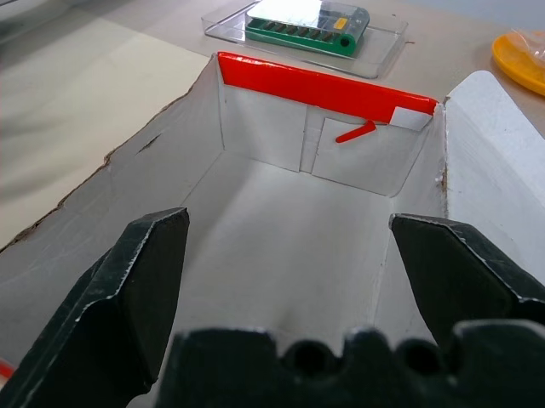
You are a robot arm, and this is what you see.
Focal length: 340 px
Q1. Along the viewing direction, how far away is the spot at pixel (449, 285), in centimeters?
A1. About 7 cm.

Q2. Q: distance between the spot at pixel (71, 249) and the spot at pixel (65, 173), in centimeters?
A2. About 14 cm, straight-line.

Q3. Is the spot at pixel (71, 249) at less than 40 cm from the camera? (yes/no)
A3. yes

